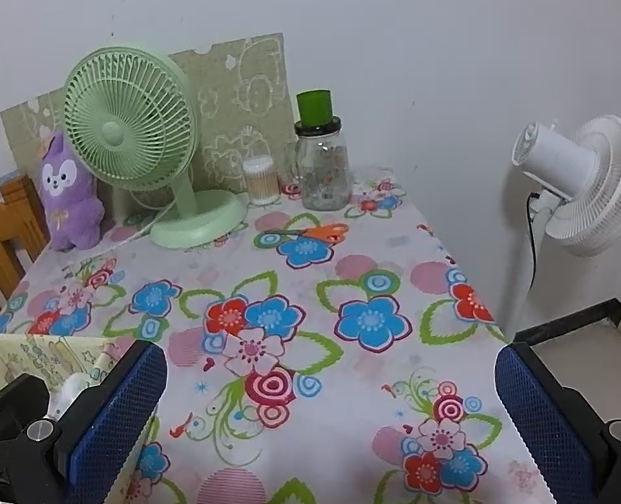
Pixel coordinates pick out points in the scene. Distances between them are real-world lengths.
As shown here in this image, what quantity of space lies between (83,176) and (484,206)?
82.7 centimetres

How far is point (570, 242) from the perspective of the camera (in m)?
0.620

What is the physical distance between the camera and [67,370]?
0.318m

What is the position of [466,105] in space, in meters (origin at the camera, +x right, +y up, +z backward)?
(0.307, 0.287, -0.703)

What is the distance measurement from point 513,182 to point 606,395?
782mm

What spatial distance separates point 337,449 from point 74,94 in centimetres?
52.3

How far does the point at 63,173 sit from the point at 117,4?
0.316 meters

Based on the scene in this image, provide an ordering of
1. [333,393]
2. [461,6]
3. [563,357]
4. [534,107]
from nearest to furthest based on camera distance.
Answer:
[333,393] < [461,6] < [534,107] < [563,357]

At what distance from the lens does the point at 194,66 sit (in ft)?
2.026

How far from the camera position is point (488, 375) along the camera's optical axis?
33.0 centimetres

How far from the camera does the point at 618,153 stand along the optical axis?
52.4 cm

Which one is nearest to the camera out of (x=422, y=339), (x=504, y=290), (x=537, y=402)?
(x=537, y=402)

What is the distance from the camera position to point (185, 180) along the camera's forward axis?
613mm

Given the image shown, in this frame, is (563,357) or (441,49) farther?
(563,357)

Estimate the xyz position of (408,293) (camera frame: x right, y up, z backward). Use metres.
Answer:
(0.111, -0.049, -0.444)

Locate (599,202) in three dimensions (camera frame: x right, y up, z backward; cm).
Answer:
(49.9, 7.9, -55.3)

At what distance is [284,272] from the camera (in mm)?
515

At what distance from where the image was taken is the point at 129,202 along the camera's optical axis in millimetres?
733

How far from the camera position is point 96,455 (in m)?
0.068

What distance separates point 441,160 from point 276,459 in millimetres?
659

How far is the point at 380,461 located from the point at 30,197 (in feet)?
2.573

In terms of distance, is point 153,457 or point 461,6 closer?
point 153,457

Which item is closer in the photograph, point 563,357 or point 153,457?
point 153,457
